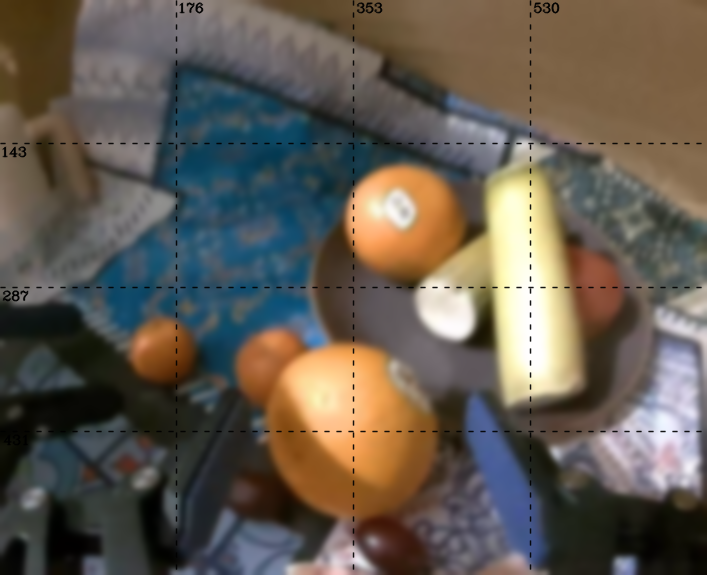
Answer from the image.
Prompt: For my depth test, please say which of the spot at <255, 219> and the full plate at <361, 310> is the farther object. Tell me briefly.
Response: It would be the spot at <255, 219>.

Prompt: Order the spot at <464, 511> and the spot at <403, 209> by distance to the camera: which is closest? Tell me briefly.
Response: The closer one is the spot at <464, 511>.

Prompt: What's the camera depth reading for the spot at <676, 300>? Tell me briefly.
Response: Maybe 219 mm.

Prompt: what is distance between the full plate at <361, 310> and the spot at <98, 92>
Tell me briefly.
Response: About 252 mm, straight-line.

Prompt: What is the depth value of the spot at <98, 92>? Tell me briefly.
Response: 233 mm or so.

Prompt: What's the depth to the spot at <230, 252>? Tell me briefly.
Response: It's 257 mm away.

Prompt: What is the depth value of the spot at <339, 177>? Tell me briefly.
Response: The camera is 294 mm from the spot at <339, 177>.

